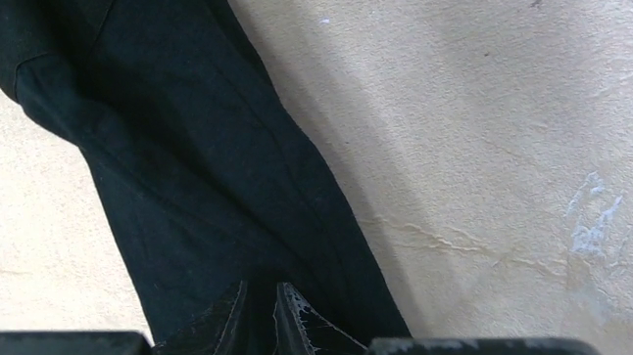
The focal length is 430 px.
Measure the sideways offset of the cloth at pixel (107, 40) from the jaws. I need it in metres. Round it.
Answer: left 0.05
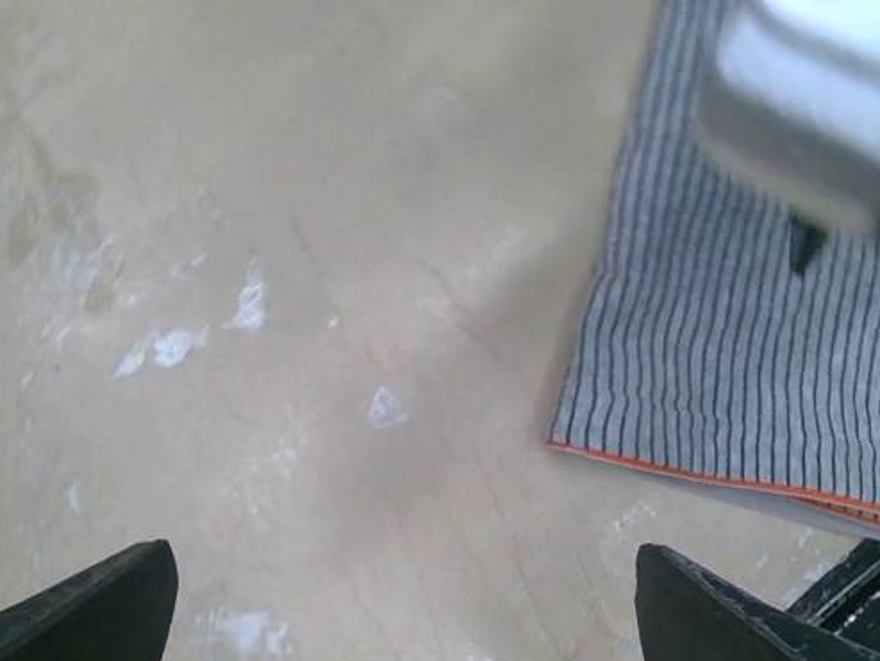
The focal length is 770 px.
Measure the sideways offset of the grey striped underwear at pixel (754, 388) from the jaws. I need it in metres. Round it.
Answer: right 0.14
